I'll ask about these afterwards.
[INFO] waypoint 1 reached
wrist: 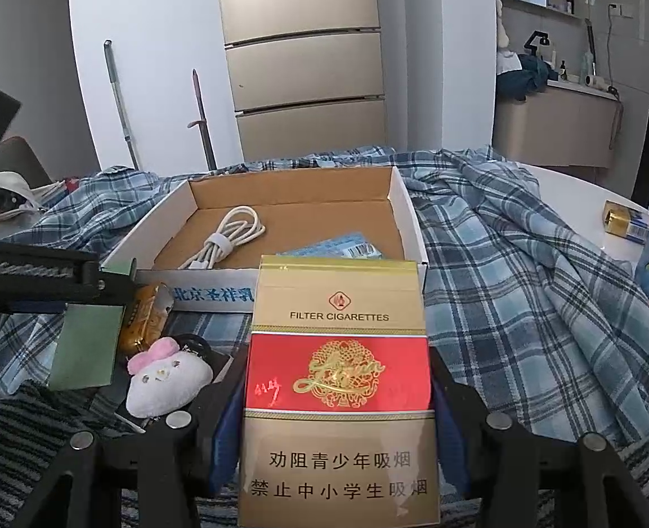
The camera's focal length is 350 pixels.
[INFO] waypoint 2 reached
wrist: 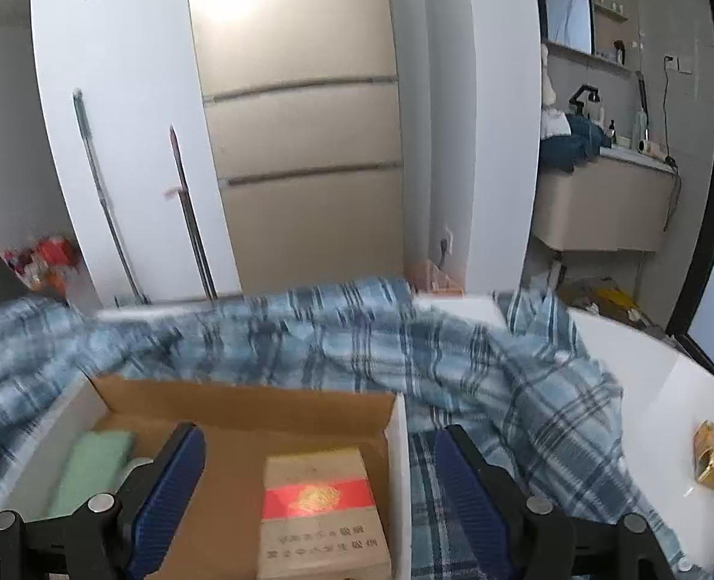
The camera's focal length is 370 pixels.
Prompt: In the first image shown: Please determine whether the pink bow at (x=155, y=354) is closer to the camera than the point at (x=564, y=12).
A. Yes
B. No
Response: A.

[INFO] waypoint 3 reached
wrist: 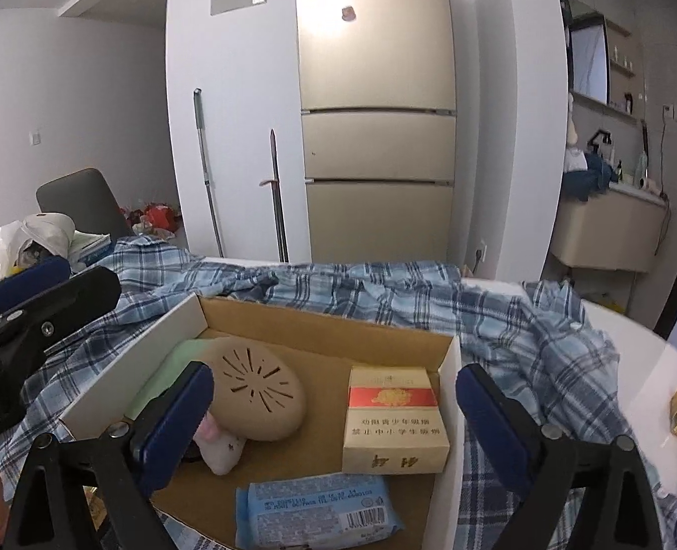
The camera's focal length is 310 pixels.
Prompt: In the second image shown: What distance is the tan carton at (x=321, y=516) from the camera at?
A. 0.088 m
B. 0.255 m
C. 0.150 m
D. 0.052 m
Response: C.

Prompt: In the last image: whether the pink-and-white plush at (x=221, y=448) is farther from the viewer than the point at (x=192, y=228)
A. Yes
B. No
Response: B.

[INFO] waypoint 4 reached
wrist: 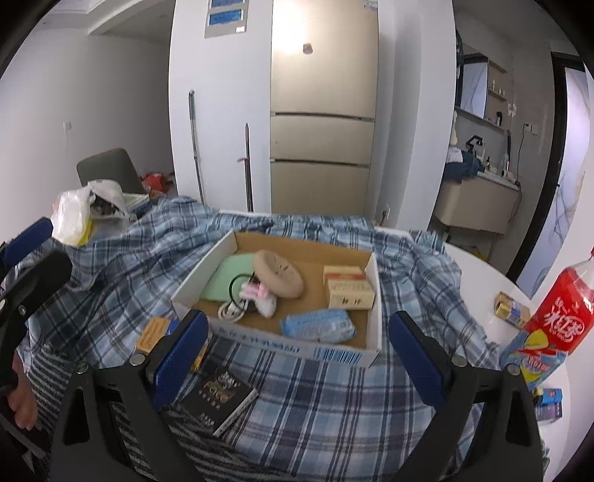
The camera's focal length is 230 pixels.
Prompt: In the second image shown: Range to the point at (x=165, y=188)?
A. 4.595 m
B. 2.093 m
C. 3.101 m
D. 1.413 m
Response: D.

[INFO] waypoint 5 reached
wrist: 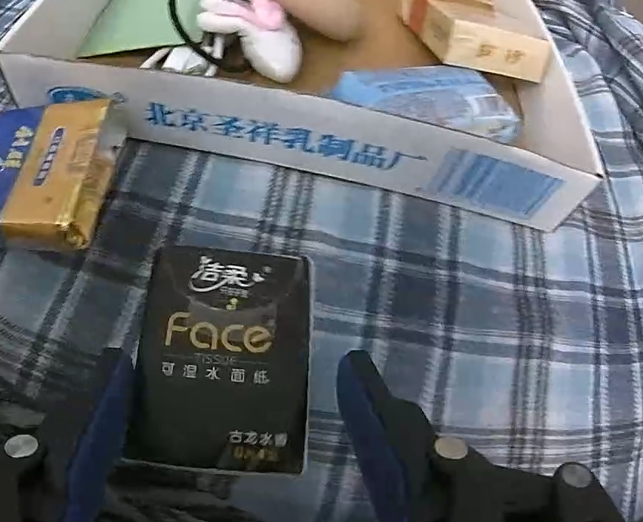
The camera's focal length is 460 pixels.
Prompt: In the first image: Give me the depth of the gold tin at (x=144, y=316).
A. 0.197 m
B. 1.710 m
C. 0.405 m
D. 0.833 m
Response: A.

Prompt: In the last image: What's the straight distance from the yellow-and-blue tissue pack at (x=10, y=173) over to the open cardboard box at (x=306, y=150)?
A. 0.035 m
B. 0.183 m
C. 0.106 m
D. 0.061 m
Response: C.

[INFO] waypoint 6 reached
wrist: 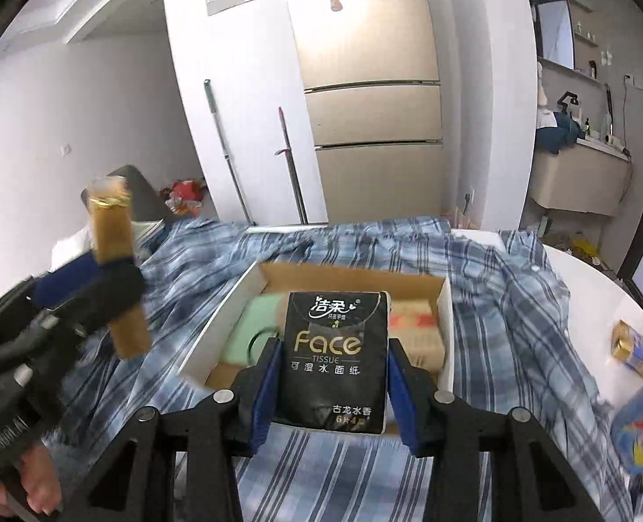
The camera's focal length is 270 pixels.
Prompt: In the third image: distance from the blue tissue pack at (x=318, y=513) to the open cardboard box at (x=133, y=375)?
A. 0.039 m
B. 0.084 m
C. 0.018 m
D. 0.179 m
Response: D.

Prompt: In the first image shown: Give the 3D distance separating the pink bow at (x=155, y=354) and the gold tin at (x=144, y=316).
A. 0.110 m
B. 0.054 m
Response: B.

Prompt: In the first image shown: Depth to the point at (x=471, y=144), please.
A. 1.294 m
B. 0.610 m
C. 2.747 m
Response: A.

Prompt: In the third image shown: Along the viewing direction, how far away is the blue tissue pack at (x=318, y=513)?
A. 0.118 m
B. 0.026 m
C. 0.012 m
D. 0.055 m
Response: A.

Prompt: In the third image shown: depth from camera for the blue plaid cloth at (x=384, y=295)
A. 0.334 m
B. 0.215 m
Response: A.

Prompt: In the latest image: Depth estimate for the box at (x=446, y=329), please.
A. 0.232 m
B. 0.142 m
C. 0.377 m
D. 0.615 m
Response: A.

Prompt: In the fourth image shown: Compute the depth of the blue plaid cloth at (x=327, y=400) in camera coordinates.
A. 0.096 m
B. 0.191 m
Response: B.

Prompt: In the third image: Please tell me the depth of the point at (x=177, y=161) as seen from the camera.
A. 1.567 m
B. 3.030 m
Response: A.

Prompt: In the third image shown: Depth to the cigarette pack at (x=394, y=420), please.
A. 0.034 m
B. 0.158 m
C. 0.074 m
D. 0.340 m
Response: B.

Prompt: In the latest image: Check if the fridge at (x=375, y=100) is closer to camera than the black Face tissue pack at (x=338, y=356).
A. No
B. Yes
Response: A.

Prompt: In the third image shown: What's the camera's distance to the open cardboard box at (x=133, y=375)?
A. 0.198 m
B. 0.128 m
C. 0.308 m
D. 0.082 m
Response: A.

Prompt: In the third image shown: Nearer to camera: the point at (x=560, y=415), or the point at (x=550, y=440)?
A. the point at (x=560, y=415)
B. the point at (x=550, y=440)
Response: B.

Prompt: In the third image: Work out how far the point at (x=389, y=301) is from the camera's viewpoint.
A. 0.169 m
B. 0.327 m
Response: B.

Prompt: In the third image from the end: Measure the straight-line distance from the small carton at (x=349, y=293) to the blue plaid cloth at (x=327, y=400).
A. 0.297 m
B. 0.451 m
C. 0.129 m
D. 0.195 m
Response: C.

